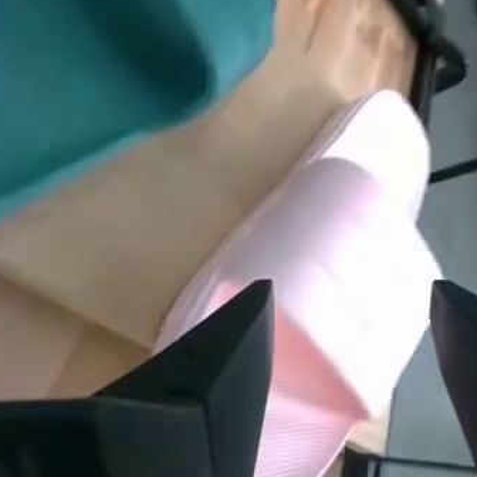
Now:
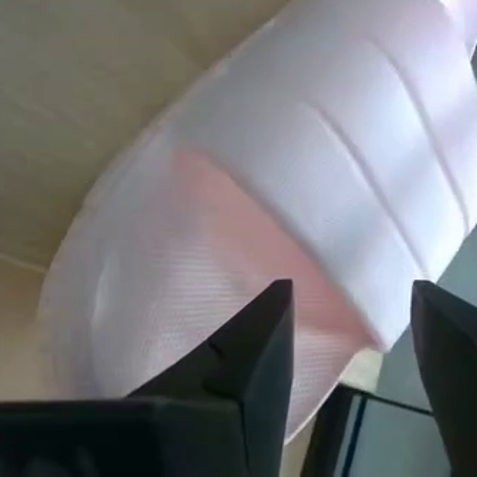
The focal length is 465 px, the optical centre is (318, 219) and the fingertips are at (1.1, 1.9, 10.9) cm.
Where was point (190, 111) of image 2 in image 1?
[232, 258]
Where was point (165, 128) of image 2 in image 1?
[217, 268]
